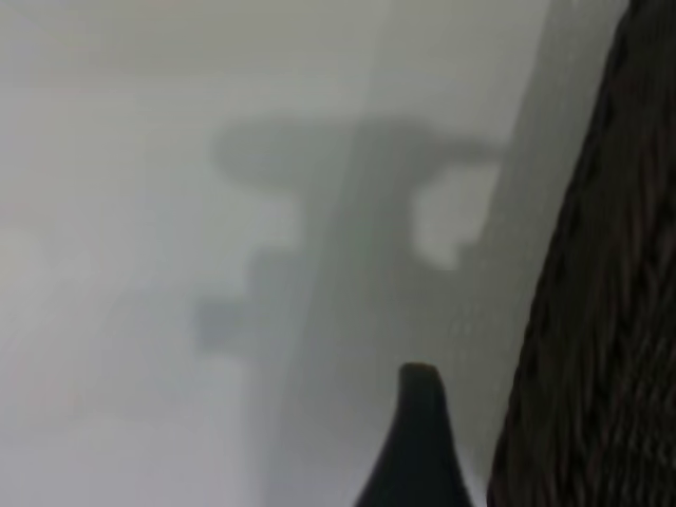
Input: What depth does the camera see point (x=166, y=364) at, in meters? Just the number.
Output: 0.282
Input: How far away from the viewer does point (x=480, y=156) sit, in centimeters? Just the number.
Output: 26.5
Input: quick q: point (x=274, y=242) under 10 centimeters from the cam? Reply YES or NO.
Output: NO
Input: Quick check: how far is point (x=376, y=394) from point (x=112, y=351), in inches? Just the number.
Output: 4.5
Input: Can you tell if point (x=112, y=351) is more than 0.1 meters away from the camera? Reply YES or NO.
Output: YES
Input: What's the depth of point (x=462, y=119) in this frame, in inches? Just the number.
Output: 10.5
